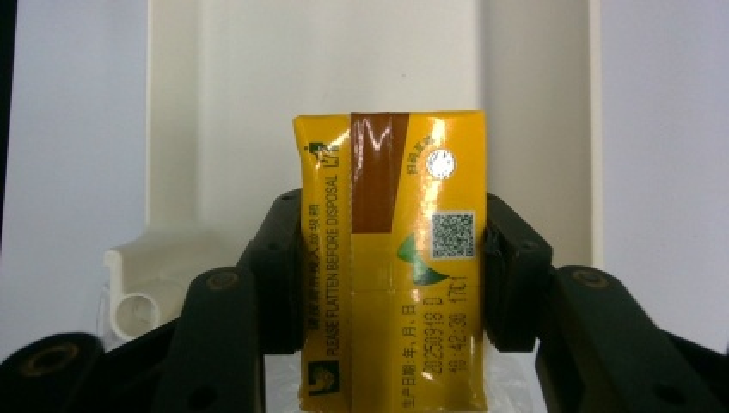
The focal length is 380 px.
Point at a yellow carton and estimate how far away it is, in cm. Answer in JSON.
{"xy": [392, 166], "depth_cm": 7.8}
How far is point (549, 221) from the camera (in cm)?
17.0
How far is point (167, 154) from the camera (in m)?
0.20
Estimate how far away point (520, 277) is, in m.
0.07
